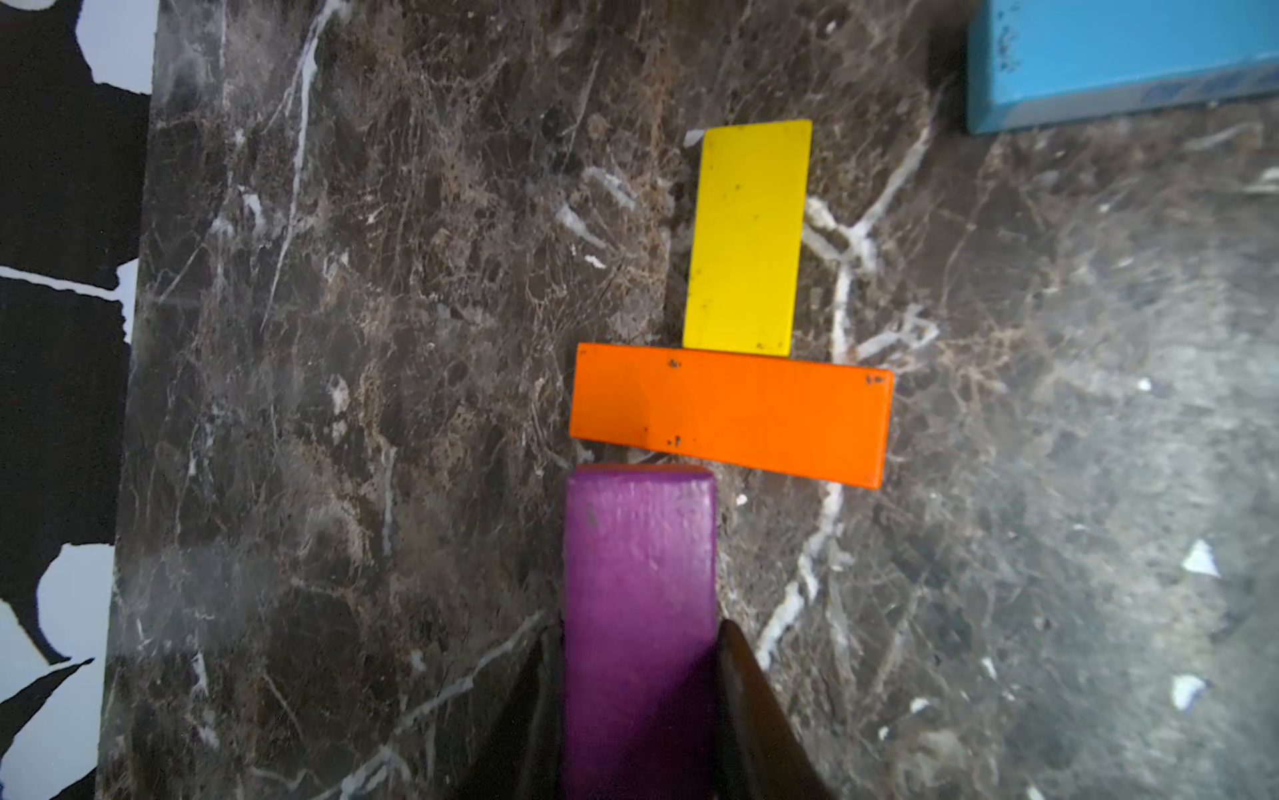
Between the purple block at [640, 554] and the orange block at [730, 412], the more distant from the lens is the orange block.
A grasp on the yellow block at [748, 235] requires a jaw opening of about 0.03 metres.
